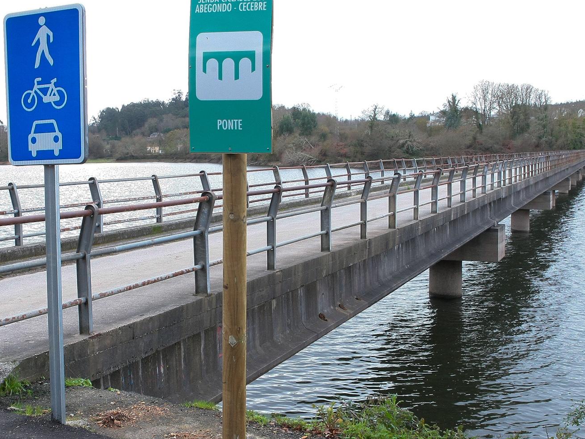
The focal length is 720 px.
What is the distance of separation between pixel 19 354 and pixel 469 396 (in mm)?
10983

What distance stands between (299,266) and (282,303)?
598mm

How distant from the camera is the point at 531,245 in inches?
1413

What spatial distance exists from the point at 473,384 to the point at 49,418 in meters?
12.0

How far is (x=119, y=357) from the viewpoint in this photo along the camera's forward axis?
599cm

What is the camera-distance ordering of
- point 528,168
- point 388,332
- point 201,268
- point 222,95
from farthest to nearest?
point 528,168 → point 388,332 → point 201,268 → point 222,95

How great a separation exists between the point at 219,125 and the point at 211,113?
3.1 inches

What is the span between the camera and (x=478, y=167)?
51169mm

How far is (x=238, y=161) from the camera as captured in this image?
380cm

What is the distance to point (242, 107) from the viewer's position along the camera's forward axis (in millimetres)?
3649

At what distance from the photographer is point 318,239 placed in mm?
12698

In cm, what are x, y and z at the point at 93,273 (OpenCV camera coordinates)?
(-285, 77, 1013)

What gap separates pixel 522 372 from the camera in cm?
1573

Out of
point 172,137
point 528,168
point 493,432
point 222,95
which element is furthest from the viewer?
point 172,137

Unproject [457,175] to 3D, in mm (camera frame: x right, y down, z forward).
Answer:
(8711, -2339, 38376)

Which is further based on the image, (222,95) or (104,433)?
(104,433)

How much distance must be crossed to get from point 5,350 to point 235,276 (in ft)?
8.36

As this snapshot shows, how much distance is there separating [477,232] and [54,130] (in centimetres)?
1815

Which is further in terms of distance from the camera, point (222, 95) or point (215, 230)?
point (215, 230)

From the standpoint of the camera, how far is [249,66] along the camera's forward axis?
3.61 metres

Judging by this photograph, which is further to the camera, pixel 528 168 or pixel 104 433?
pixel 528 168

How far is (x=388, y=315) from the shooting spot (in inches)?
832

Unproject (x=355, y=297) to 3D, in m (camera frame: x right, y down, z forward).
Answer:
(1.00, 1.25, 11.54)
